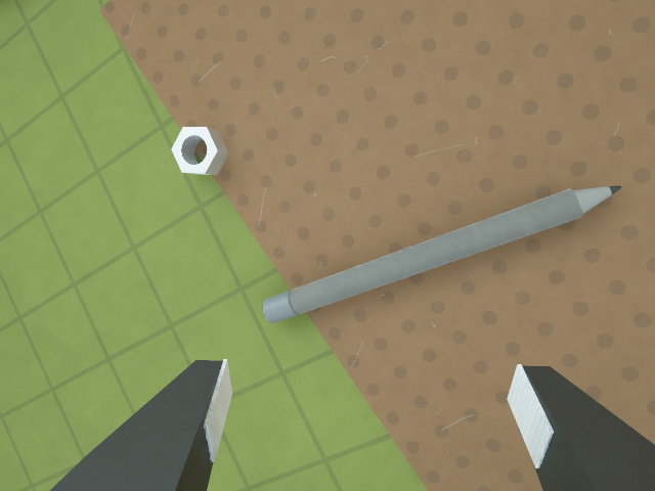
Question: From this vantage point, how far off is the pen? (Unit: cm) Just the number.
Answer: 16.4

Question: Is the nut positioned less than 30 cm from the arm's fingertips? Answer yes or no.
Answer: yes

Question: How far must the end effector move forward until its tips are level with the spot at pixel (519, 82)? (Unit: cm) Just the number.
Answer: 8.7

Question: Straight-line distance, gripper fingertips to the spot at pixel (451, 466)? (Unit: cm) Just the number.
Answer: 9.1

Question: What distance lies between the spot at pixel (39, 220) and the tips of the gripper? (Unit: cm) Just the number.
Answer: 20.1

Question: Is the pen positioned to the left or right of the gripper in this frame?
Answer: right

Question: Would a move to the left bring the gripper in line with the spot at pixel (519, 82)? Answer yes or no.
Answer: no

